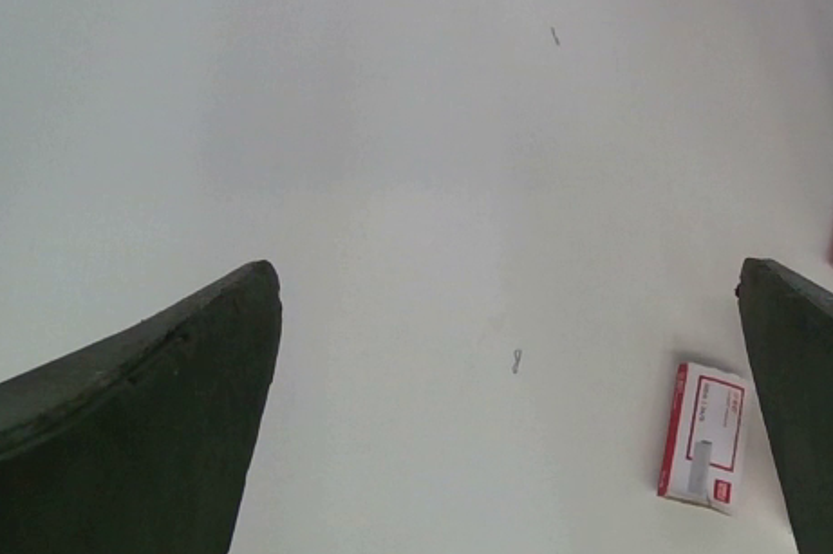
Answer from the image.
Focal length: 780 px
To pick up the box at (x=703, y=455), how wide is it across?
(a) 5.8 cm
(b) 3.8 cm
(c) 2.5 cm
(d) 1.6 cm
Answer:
b
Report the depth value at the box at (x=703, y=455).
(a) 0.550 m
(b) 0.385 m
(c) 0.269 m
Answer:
b
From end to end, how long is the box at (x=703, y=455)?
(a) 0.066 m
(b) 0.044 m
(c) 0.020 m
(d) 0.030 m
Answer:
a
